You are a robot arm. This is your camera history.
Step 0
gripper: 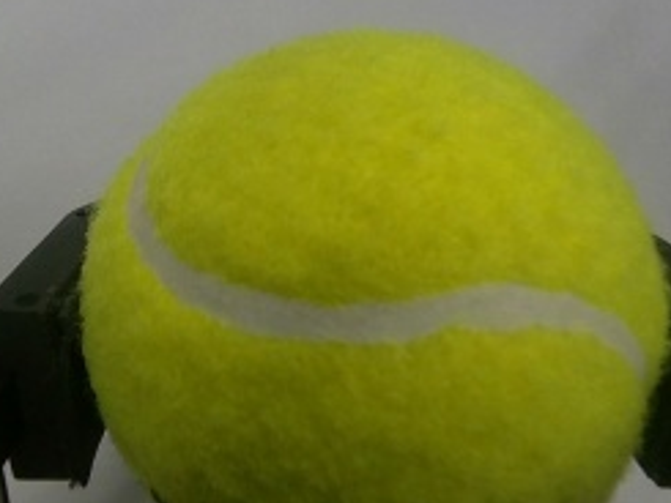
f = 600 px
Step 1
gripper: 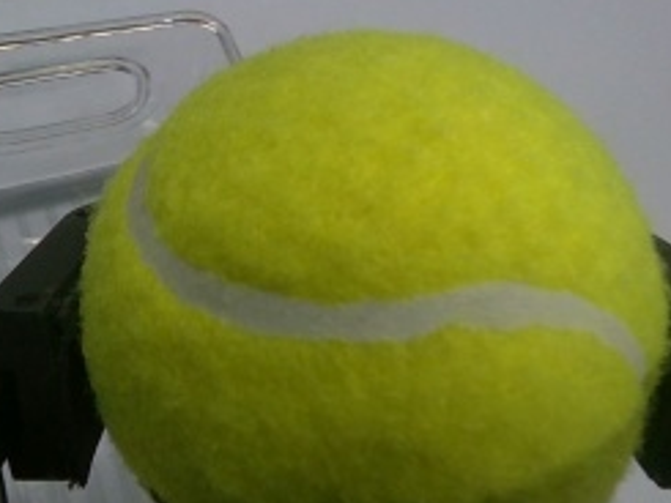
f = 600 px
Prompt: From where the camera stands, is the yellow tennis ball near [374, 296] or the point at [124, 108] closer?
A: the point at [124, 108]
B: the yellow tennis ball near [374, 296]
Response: B

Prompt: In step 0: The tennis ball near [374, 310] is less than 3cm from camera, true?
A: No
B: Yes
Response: A

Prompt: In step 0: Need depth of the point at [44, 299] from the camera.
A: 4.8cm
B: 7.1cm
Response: B

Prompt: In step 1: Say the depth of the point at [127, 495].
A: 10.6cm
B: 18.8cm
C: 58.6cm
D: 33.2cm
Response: B

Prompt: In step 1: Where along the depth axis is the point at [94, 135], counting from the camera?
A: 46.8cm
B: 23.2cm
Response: B

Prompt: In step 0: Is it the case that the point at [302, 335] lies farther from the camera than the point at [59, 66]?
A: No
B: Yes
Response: A

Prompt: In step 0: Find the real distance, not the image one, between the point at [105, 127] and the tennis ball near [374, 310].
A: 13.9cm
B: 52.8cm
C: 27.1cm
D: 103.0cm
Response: A

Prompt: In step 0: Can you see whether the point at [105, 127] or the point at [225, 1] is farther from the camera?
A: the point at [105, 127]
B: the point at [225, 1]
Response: B

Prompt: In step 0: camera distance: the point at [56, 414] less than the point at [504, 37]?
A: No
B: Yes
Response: B

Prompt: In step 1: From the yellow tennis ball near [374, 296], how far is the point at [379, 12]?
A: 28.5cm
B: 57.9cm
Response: A

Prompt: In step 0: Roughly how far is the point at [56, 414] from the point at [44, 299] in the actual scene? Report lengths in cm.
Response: 1.5cm.

